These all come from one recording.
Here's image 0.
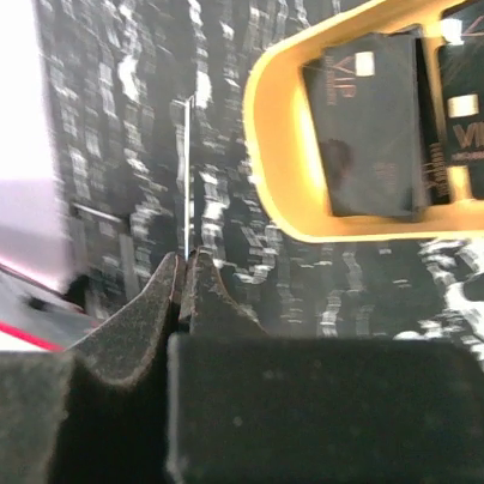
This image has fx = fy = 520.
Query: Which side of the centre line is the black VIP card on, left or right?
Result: Right
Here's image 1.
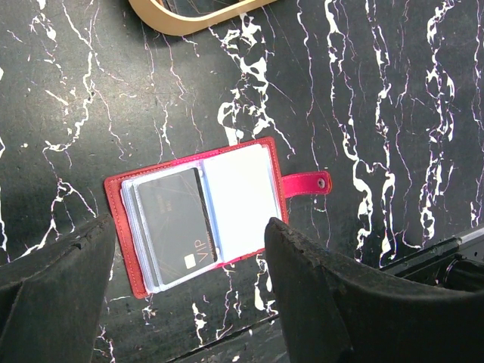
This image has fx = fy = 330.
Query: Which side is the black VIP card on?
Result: Left
